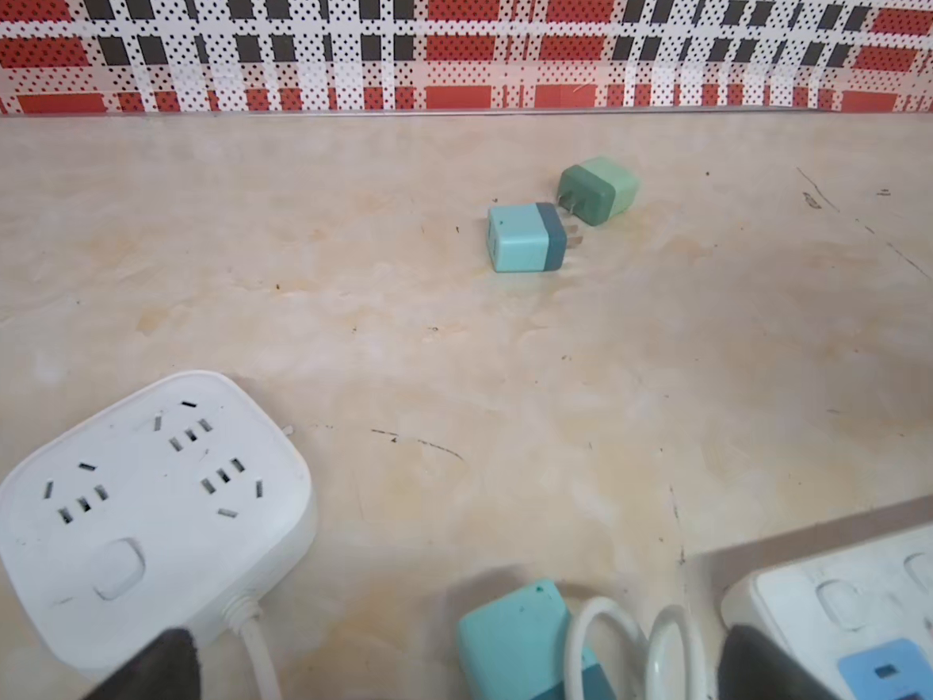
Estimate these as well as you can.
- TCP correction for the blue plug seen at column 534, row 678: 1.0 inches to the right, 3.2 inches down.
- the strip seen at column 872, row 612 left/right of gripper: Right.
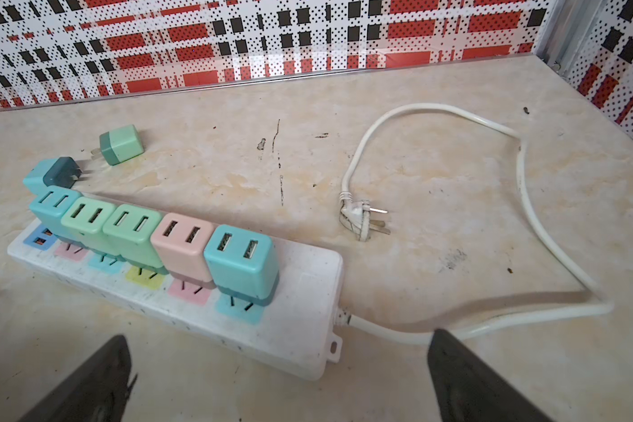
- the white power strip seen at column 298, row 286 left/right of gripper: Right.
